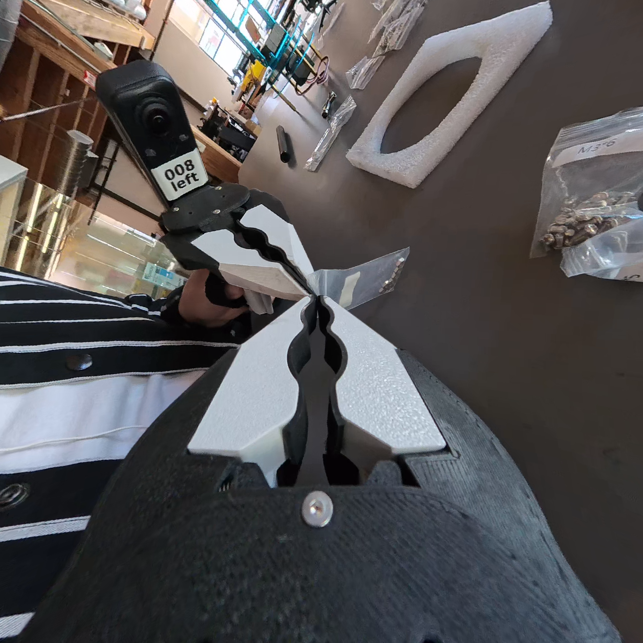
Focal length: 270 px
whether the spot at (210,450) is farther from the viewer than the spot at (77,407)
=> No
Let me know the depth of the spot at (584,42). Answer in metres.
=> Around 0.144 metres.
Is it more than 0.2 metres from the camera to the spot at (602,374)?
=> No
What distance is there between the spot at (315,367) and the spot at (624,241)? Answer in metres.
=> Straight line: 0.174 metres.
The spot at (210,450) from the spot at (638,475), distance? Answer in metres.
=> I'd say 0.125 metres.
Is distance camera to the spot at (315,367) smaller than 0.4 metres?
=> Yes
Depth reading at the spot at (638,475)? Answer in metres.
=> That's 0.082 metres.
